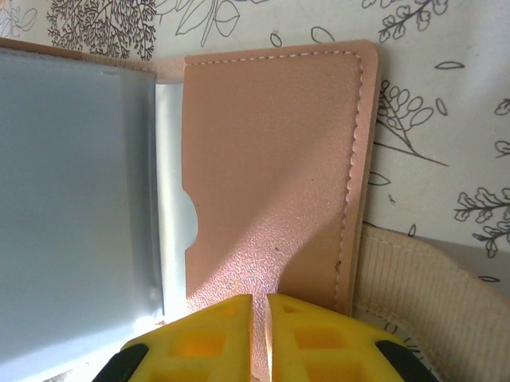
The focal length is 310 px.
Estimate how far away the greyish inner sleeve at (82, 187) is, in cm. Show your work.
Real size ≈ 9.3 cm
Endpoints: (82, 62), (82, 360)
Apparent size = 360 − 62 = 298 px
Distance from the camera = focal length × real size ÷ apparent size = 310 × 9.3 ÷ 298 = 9.7 cm
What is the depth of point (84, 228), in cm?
9.5
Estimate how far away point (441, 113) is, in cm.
6.4
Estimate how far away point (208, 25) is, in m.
0.10
